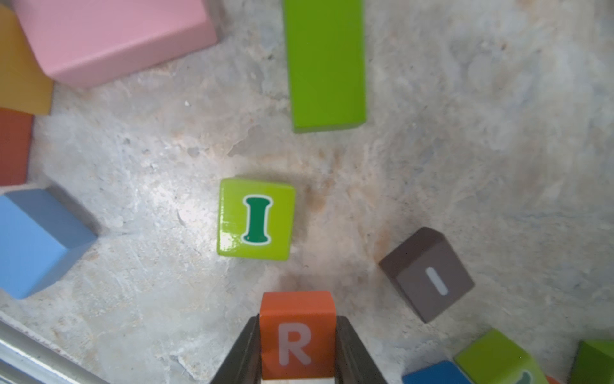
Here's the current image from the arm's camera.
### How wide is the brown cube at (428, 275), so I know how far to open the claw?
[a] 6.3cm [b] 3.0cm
b

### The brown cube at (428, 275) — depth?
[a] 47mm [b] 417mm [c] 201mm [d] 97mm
d

